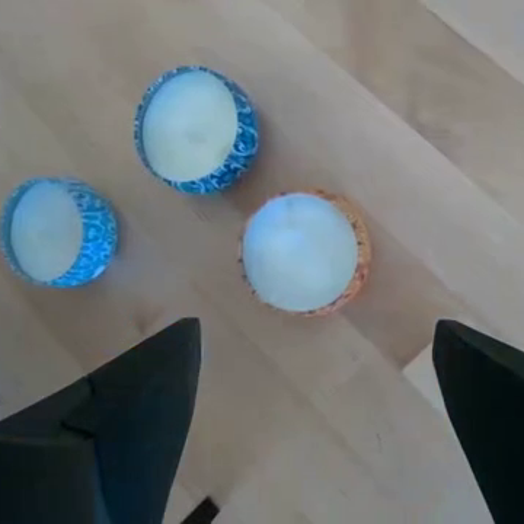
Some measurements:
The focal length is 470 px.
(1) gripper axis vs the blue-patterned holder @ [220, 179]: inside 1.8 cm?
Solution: No.
